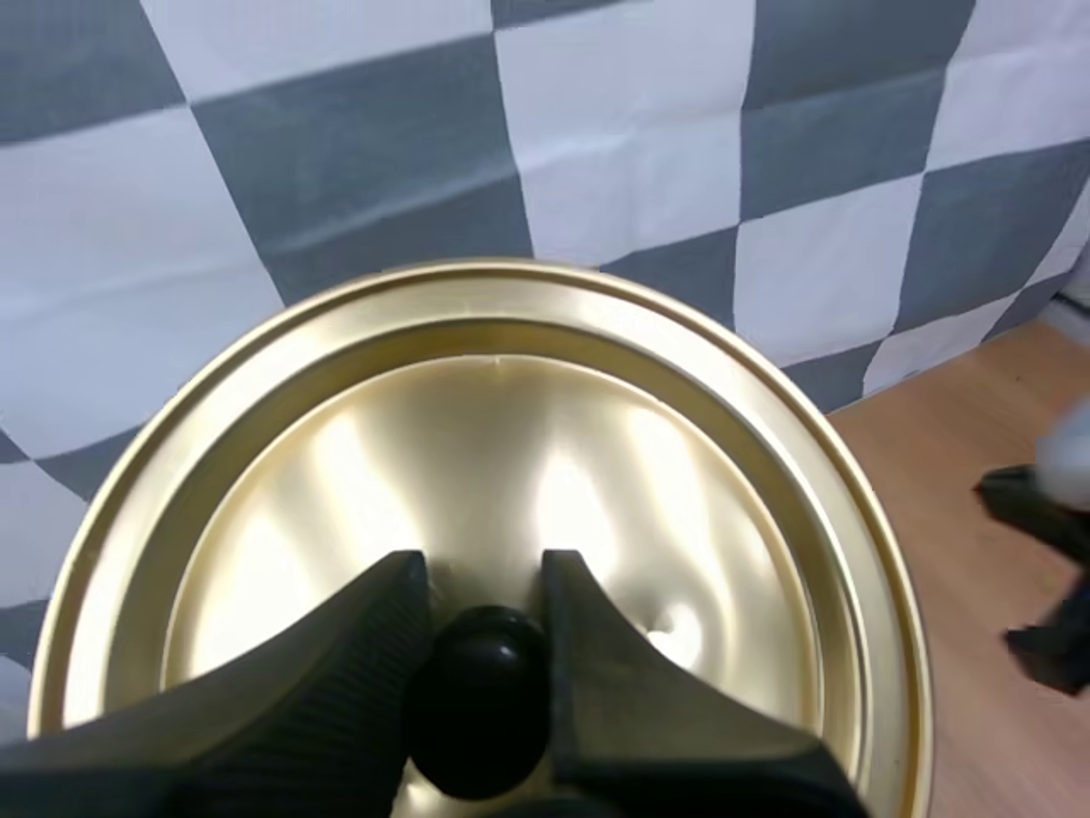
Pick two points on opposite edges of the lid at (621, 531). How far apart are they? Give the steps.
Physical size ≈ 16.1 cm
Endpoints: (106, 480), (901, 559)
Size in pixels = √((901 − 106)² + (559 − 480)²) = 799 px
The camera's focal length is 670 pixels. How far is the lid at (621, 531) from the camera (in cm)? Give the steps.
Distance from the camera = focal length × physical size ÷ size in pixels = 670 × 16.1 ÷ 799 = 13.5 cm
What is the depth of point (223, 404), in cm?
14.0
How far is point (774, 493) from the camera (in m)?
0.143
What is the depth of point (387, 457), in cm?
14.7
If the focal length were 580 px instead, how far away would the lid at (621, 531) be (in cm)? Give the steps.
Distance from the camera = focal length × physical size ÷ size in pixels = 580 × 16.1 ÷ 799 = 11.7 cm
